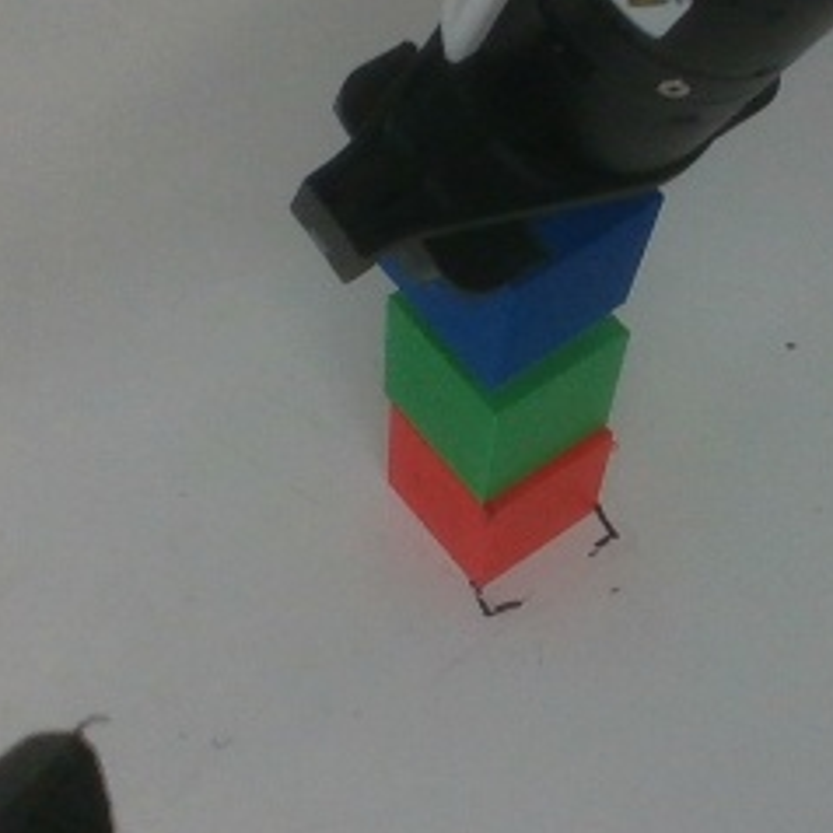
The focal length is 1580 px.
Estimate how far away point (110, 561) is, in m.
0.503
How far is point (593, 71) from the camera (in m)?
0.291
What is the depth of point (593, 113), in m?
0.304
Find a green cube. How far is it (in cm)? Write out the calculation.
Location: (498, 432)
Edges: (390, 392), (605, 417)
Size in pixels = √((605 − 390)² + (417 − 392)²) = 216 px
Real size ≈ 6.4 cm
Depth = focal length × real size / size in pixels = 1580 × 6.4 / 216 = 46.8 cm
